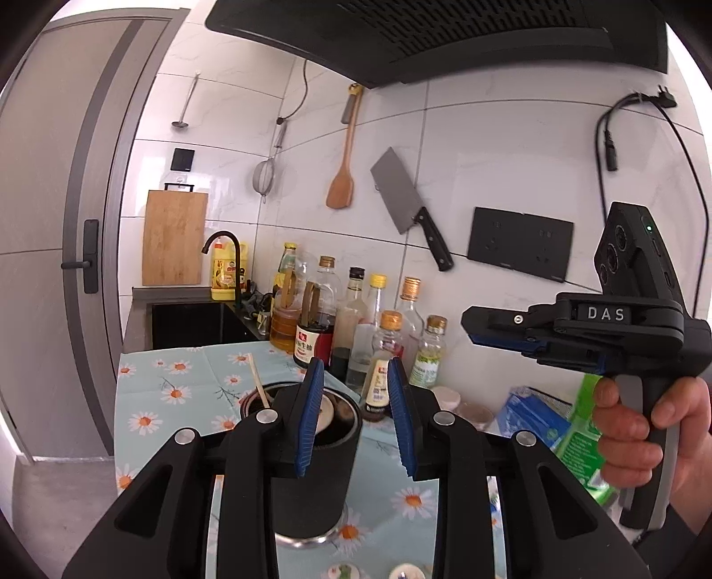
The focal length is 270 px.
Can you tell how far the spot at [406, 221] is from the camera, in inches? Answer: Around 20.3 in.
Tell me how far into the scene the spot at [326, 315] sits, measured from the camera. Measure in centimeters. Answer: Around 60.9 cm.
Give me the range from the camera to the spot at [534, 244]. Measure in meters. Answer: Around 0.342 m.
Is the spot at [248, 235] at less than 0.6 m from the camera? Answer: No.
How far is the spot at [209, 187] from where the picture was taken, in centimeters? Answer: Around 91.4 cm.
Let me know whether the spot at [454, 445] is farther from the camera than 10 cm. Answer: No.
